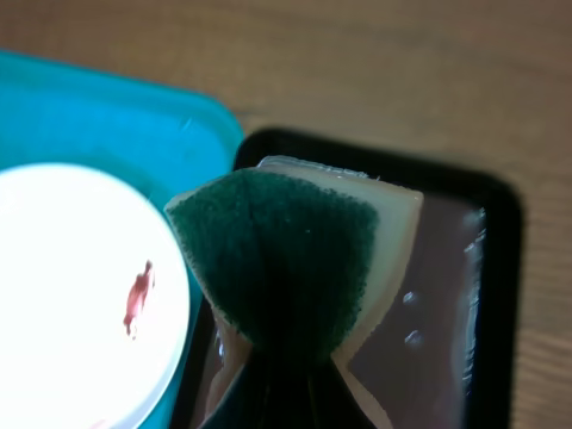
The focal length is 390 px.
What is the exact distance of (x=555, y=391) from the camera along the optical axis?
257 mm

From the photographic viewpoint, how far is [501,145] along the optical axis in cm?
29.7

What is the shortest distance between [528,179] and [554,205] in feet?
0.088

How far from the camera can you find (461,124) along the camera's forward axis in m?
0.300

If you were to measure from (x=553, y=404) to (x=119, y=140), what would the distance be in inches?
13.85

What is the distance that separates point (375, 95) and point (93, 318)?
258mm

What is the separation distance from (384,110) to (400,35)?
2.81 inches

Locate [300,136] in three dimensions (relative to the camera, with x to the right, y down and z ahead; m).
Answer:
(0.010, -0.051, 0.252)

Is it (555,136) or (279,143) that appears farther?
(555,136)

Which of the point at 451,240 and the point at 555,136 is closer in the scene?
the point at 451,240

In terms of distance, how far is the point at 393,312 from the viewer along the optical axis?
0.860 feet

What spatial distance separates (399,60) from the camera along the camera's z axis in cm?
31.1

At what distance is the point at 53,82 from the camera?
28.5cm

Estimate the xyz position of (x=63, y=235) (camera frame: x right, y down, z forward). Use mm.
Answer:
(-150, 14, 260)

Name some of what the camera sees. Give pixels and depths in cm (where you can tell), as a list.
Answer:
- black tray [495,297]: 25.1 cm
- green-and-yellow sponge [280,249]

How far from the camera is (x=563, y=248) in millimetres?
280

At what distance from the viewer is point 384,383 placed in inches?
9.90

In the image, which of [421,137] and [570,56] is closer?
[421,137]
